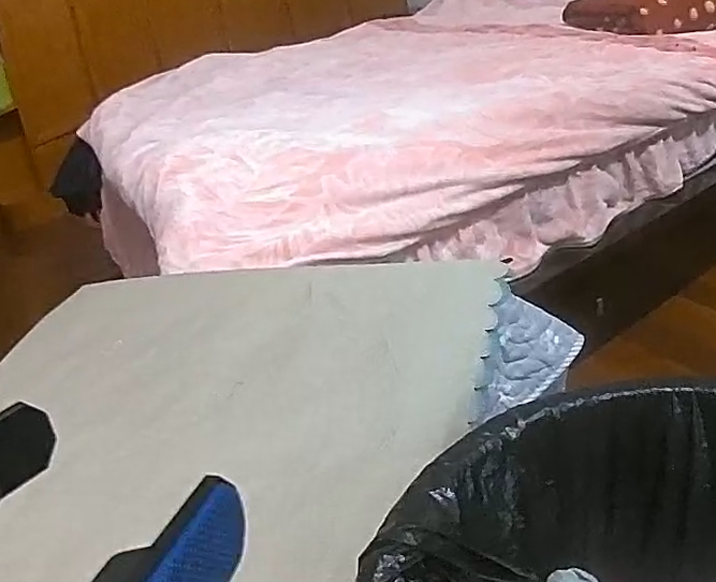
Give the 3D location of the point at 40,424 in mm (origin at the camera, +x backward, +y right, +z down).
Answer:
(-149, -81, 32)

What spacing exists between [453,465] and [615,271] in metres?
0.93

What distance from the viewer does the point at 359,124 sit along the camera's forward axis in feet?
3.67

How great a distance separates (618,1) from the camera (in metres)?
1.60

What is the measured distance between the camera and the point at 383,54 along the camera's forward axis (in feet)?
6.00

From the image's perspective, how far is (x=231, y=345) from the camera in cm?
63.7

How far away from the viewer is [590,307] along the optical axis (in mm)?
1194

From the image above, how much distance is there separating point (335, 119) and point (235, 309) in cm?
57.7

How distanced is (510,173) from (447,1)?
1.86 m

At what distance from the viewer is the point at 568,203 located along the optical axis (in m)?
1.12

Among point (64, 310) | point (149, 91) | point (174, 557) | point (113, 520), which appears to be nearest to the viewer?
point (174, 557)

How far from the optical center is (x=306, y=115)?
4.103 ft

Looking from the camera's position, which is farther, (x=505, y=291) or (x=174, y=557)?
(x=505, y=291)

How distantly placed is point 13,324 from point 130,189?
139.6 cm

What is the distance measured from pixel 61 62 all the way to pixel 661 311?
9.858ft

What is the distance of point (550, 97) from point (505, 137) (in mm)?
151

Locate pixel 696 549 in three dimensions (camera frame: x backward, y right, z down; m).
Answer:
(-0.389, 0.227, 0.183)

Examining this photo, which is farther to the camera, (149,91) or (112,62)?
(112,62)

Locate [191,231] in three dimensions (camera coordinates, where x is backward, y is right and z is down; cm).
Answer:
(-92.9, -24.2, -8.4)

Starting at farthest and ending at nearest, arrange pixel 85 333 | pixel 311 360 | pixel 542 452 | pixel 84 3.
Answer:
1. pixel 84 3
2. pixel 85 333
3. pixel 311 360
4. pixel 542 452

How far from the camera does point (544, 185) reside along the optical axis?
1.08 meters

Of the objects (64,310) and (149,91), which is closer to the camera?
(64,310)

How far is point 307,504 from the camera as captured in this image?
0.43 m
